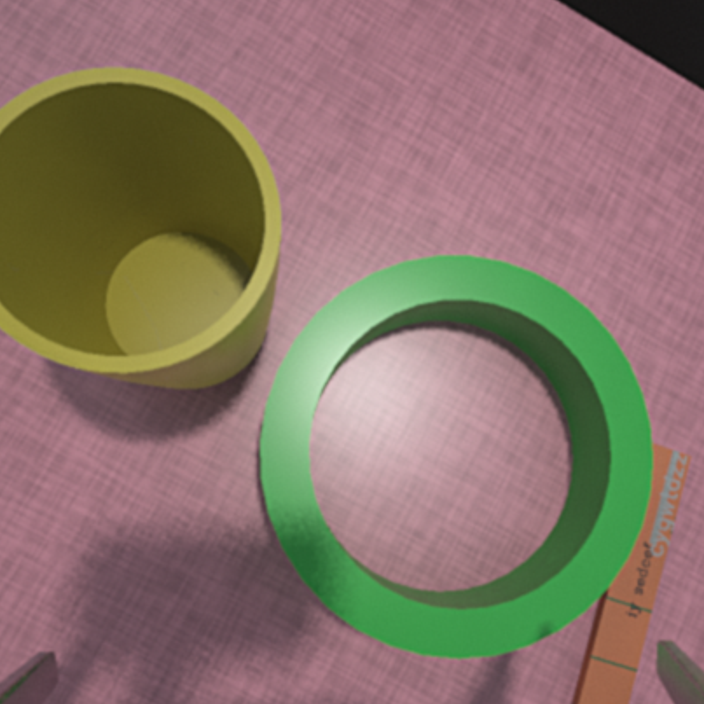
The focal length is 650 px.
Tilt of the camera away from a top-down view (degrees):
11
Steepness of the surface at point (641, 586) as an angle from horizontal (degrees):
0
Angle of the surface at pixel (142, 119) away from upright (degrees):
3
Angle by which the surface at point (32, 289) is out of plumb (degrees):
4
